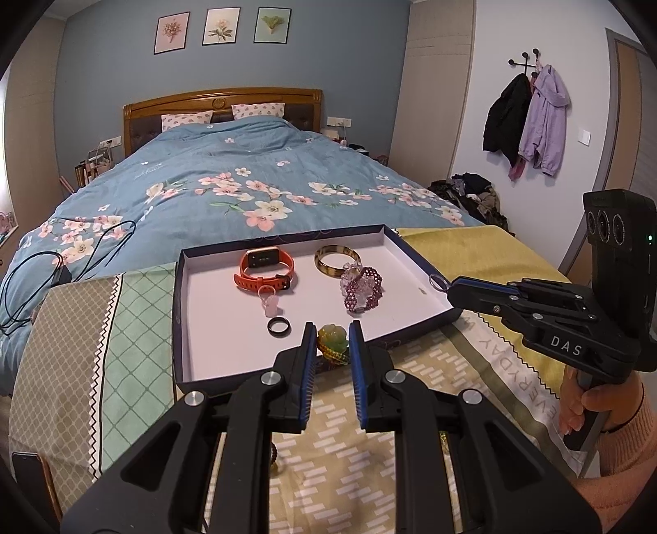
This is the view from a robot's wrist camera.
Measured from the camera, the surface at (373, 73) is 1.96 m away.
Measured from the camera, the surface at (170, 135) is 1.37 m away.
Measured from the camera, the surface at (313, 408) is 0.18 m away.
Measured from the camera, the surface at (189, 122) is 1.50 m away.
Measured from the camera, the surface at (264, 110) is 1.67 m away.
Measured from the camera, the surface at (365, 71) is 1.92 m away.
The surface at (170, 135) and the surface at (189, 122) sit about 0.22 m from each other.
